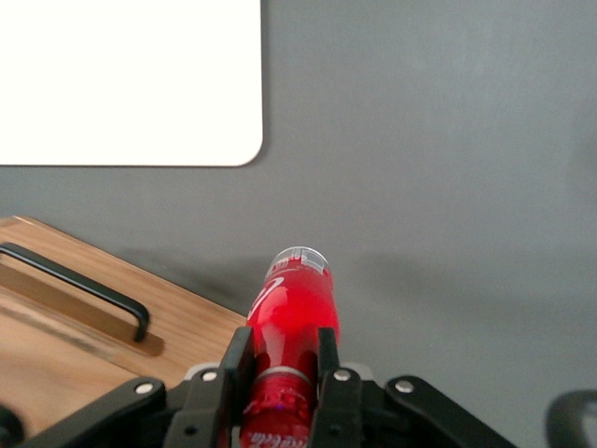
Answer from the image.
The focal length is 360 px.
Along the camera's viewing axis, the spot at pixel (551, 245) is 43 centimetres out.
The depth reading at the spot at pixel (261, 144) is 42 centimetres.
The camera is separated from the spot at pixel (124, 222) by 45 centimetres.
